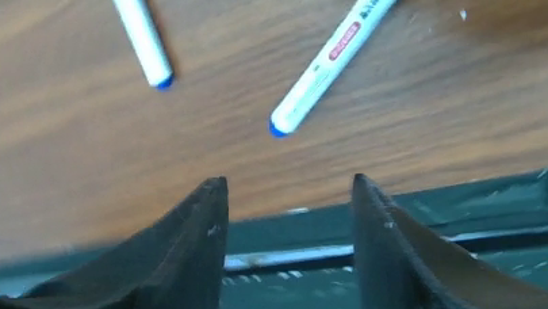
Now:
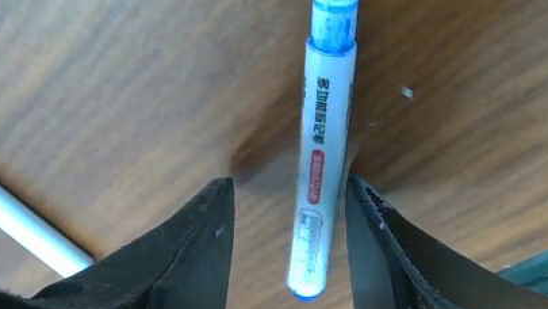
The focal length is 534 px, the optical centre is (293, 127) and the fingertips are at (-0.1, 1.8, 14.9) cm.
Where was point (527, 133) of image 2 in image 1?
[528, 73]
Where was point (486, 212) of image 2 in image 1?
[476, 128]
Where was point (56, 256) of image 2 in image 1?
[152, 60]
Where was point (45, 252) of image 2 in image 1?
[145, 54]
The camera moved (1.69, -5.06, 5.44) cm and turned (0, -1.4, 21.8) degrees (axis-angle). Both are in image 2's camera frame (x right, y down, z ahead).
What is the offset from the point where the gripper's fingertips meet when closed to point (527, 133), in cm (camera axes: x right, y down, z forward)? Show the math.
Same point in image 1: (528, 73)
Lens distortion: small
Corrected for the turn = (528, 73) rotated by (0, 1.4, -21.8) degrees = (506, -14)
Parallax in y = -14 - 133 = -147 px
Pixels from centre = -14 - 127 = -141 px
Depth = (focal length × move down - pixels from centre × move ahead) / parallax = (534 × (-5.06) - (-141) × 5.44) / (-147) = (-2702.04 - (-767.04)) / (-147) = -1935 / (-147) = 13.2 cm
Right of the camera = (x - centre x) × depth / focal length = (527 - 293) × 13.2 / 534 = 5.8 cm
Down from the camera = (y - centre y) × depth / focal length = (133 - 127) × 13.2 / 534 = 0.1 cm
Offset = (right, down, depth) - fingertips = (5.8, 0.1, 13.2) - (-0.1, 1.8, 14.9) = (5.9, -1.7, -1.7) cm
Between the fingers? no
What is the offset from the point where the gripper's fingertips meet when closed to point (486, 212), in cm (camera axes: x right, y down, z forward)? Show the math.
Same point in image 1: (476, 128)
Lens distortion: small
Corrected for the turn = (476, 128) rotated by (0, 1.4, -21.8) degrees = (478, 57)
Parallax in y = 57 - 212 = -155 px
Pixels from centre = 57 - 127 = -70 px
Depth = (focal length × move down - pixels from centre × move ahead) / parallax = (534 × (-5.06) - (-70) × 5.44) / (-155) = (-2702.04 - (-380.8)) / (-155) = -2321.24 / (-155) = 15.0 cm
Right of the camera = (x - centre x) × depth / focal length = (486 - 293) × 15.0 / 534 = 5.4 cm
Down from the camera = (y - centre y) × depth / focal length = (212 - 127) × 15.0 / 534 = 2.4 cm
Offset = (right, down, depth) - fingertips = (5.4, 2.4, 15.0) - (-0.1, 1.8, 14.9) = (5.5, 0.6, 0.1) cm
Between the fingers? no
